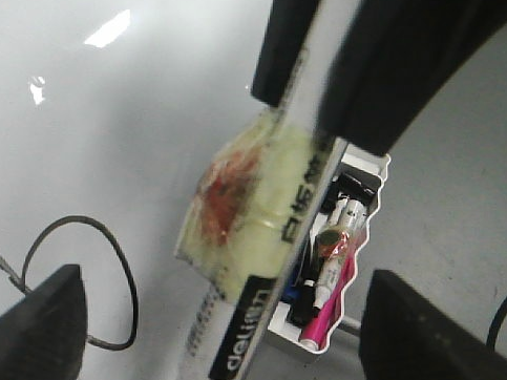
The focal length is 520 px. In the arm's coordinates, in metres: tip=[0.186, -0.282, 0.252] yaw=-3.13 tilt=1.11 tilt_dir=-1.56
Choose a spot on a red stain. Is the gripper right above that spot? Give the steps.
Red stain: pixel (226, 201)
Spot straight below the gripper: (226, 303)
Gap right in the picture ~ -0.001 m
Gap up in the picture ~ 0.013 m
Picture right, in the arm's axes = (cos(yaw), sin(yaw)) = (cos(-3.13), sin(-3.13)) = (-1.000, -0.012)
Picture up, in the arm's axes = (-sin(yaw), cos(yaw)) = (0.012, -1.000)
Move = gap right * picture right + gap up * picture up = -0.001 * (-1.000, -0.012) + 0.013 * (0.012, -1.000) = (0.001, -0.013) m
Target = tip + move = (0.186, -0.282) + (0.001, -0.013) = (0.187, -0.295) m
Distance to move = sqrt(0.001**2 + (-0.013)**2) = 0.013 m
Lined up (within 0.02 m)? 0.013 < 0.02, so yes
